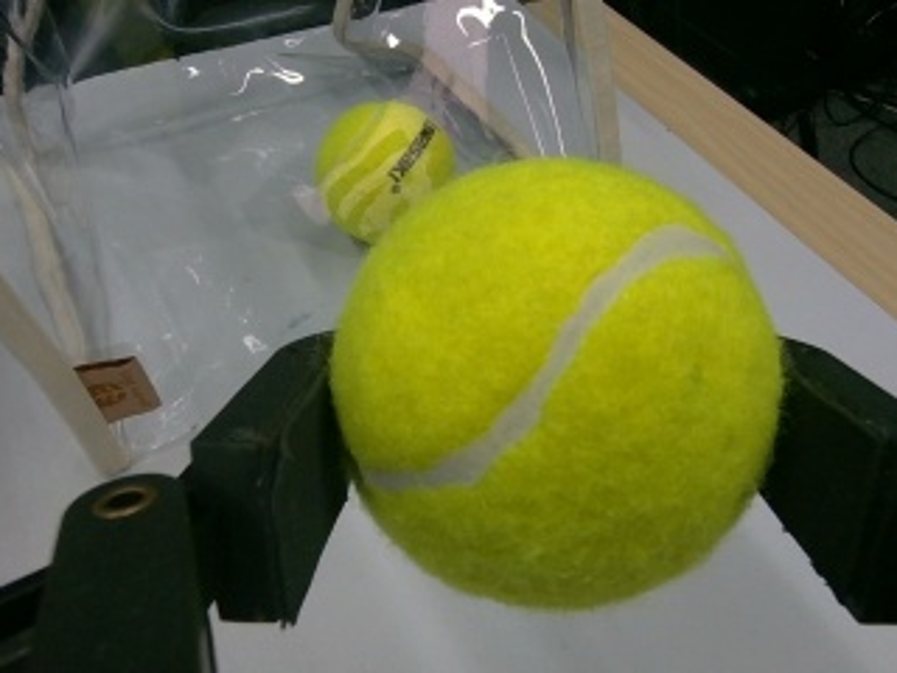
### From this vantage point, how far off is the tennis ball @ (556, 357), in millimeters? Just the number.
67

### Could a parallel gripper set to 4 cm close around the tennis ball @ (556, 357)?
no

